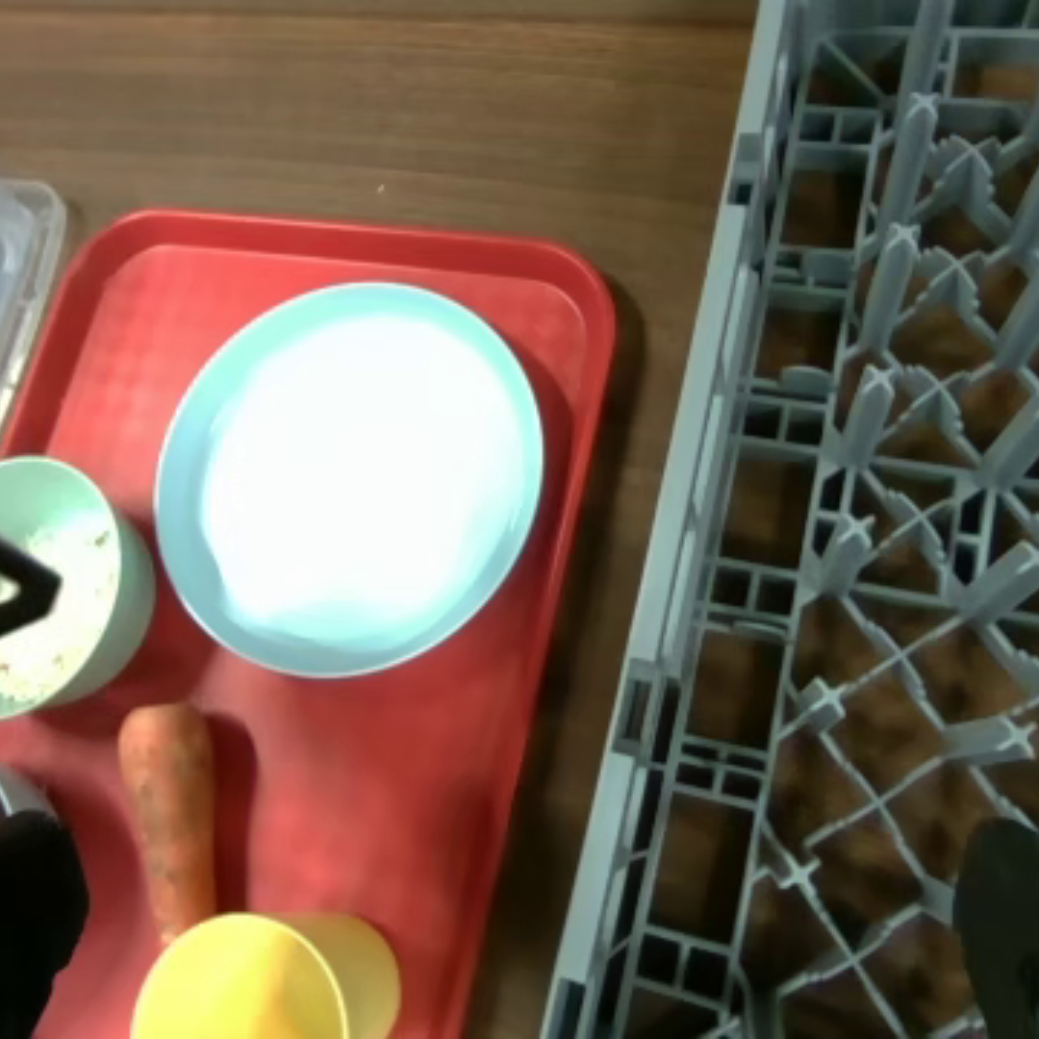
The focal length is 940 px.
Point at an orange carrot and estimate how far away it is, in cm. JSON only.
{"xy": [165, 754], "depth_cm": 38.3}
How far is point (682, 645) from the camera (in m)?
0.334
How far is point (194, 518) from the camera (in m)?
0.436
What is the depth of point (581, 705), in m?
0.388
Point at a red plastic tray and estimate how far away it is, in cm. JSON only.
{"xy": [365, 763], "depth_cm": 40.0}
